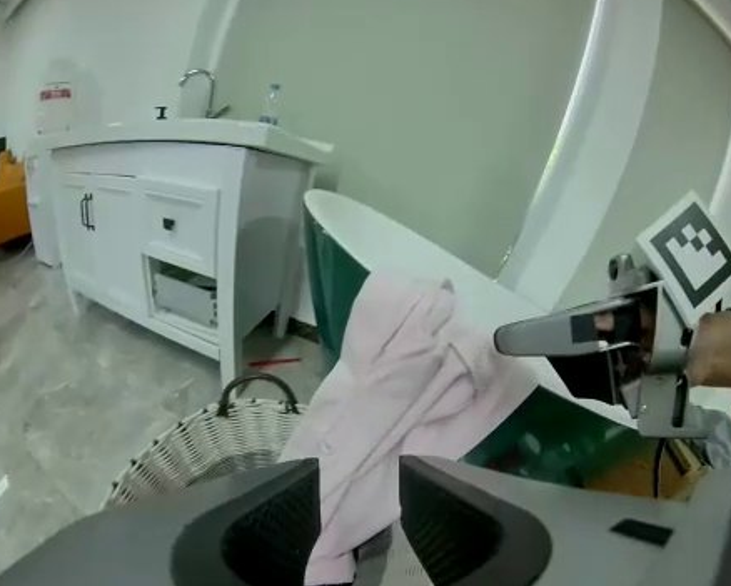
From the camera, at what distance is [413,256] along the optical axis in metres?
0.854

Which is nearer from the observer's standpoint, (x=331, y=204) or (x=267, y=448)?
(x=267, y=448)

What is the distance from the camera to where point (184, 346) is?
85.8cm

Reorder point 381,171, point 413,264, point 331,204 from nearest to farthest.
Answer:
point 331,204, point 413,264, point 381,171

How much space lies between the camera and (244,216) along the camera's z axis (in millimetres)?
535

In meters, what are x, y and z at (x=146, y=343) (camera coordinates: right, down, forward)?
(-0.880, 0.169, 0.797)

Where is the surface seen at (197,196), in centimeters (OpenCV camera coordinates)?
(-36.5, -22.6, 49.0)

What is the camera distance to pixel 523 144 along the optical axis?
2.843 ft

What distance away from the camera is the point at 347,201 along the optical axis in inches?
28.19

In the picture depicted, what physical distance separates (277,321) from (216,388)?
0.400 meters

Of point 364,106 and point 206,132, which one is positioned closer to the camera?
point 206,132

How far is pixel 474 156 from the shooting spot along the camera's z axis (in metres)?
0.922

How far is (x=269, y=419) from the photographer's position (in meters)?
0.346

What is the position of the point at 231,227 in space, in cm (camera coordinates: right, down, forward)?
(-29.3, -15.1, 51.7)

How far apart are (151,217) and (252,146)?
13.83 inches

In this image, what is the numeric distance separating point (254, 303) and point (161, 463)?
563mm

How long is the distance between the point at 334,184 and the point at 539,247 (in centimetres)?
84.4

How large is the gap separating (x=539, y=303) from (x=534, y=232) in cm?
27.6

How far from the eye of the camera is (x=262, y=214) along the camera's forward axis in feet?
2.059

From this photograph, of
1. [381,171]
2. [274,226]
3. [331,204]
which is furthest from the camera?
[381,171]

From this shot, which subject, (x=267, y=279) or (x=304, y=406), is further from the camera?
(x=267, y=279)

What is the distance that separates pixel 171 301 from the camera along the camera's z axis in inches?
25.82

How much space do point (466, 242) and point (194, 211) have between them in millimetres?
977
